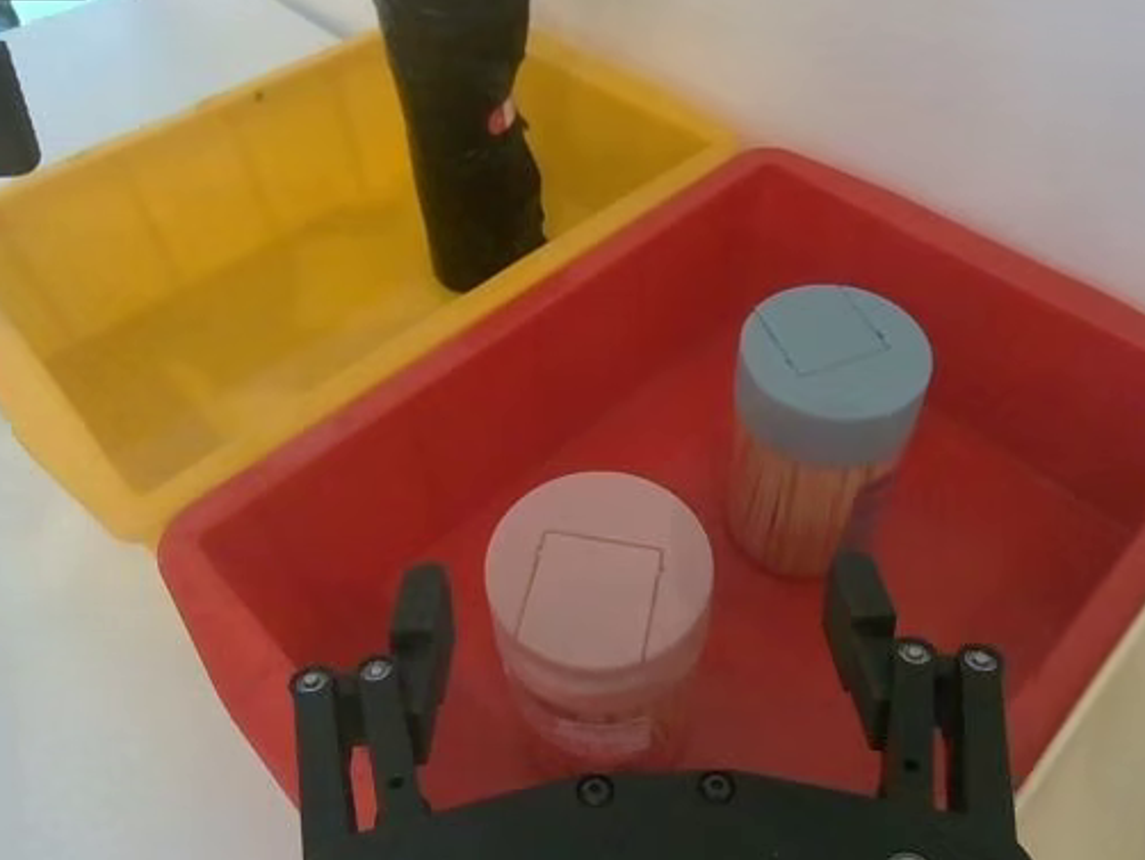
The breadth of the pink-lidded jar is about two inches.
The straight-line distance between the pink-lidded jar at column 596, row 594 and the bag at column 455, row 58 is seven inches.
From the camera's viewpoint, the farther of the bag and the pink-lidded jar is the bag.
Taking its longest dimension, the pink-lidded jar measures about three inches.
